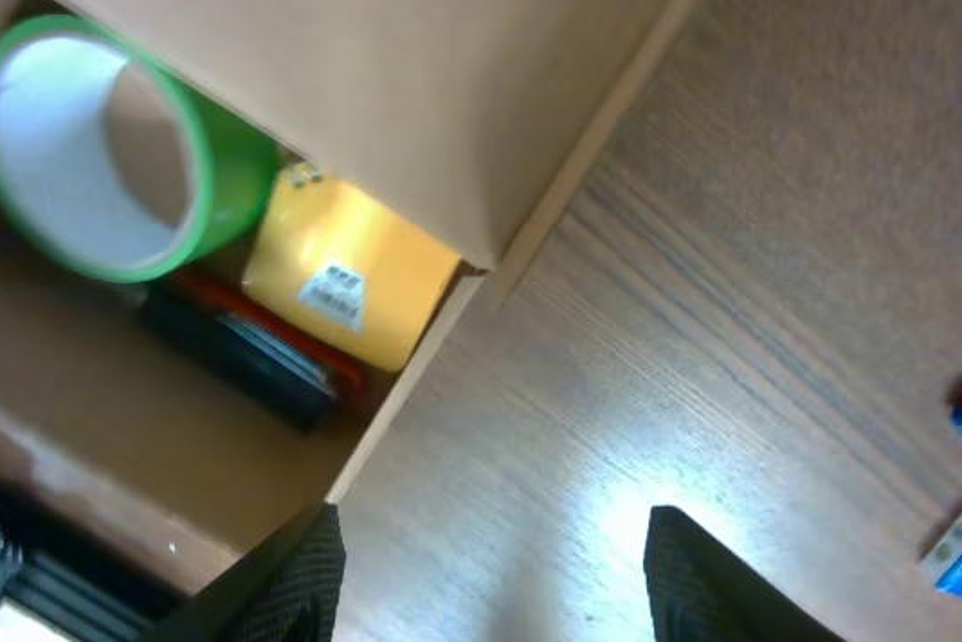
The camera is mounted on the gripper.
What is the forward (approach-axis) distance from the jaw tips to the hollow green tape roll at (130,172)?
about 0.190m
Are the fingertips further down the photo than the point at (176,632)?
no
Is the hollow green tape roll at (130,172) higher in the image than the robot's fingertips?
yes
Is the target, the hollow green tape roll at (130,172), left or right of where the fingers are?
left
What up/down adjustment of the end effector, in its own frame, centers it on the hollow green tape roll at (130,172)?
up 0.022m
